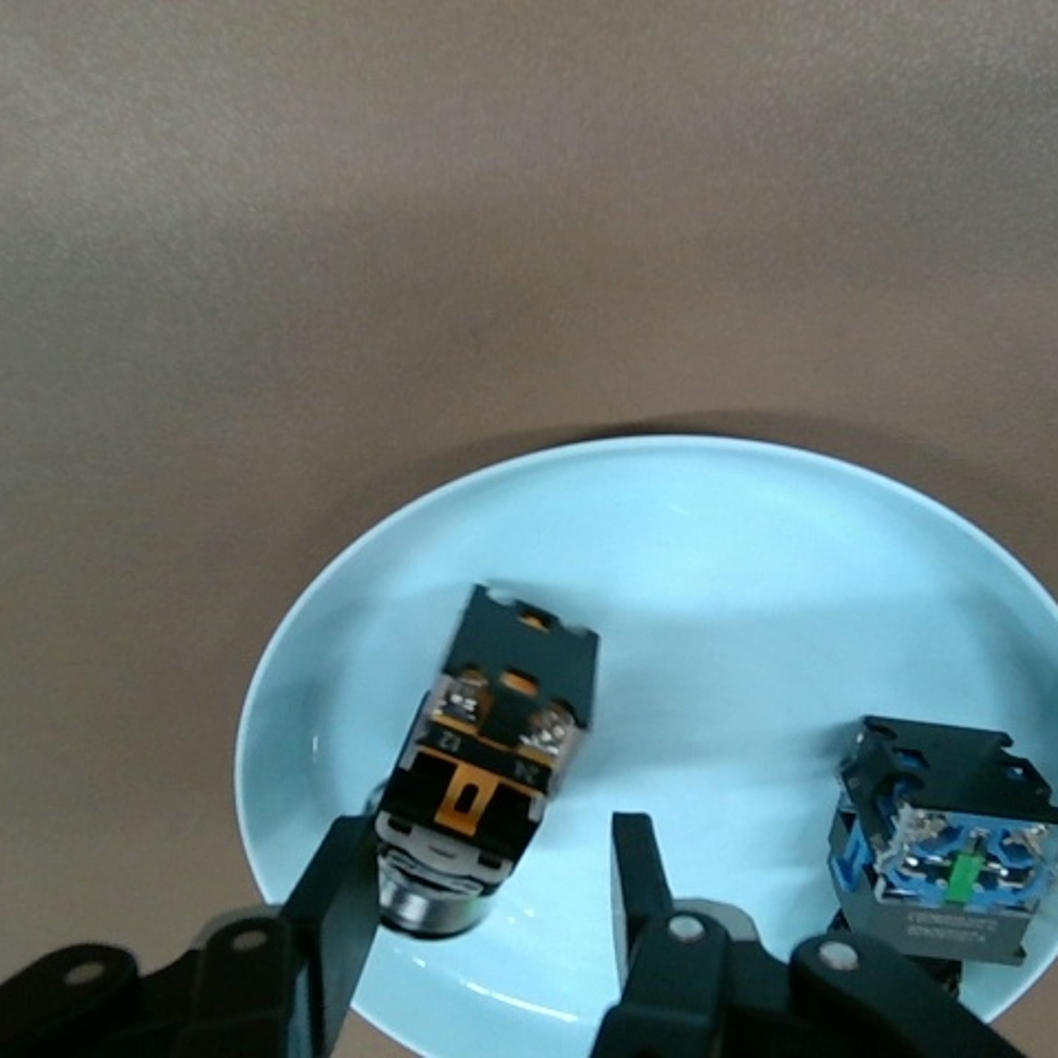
How far away does the pale blue plate sit from the point where this was shot? In centimeters, please. Digits only.
17.1

Between the orange switch at (488, 761) and the pale blue plate at (719, 574), what's the distance? In centimeters, please. Digits only.
5.8

How wide does the hand have to open to take the orange switch? In centimeters, please. Digits only.
2.9

